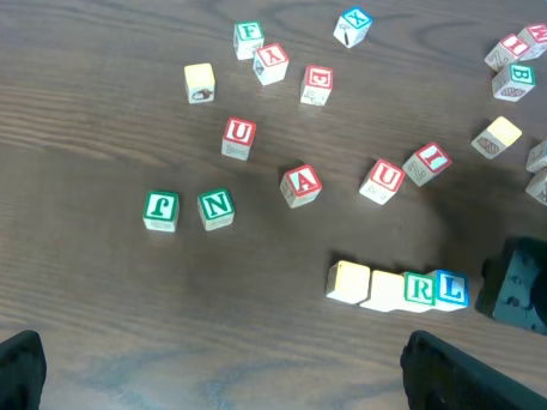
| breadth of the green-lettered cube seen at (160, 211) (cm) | 3 |
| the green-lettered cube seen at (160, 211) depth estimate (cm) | 37 |
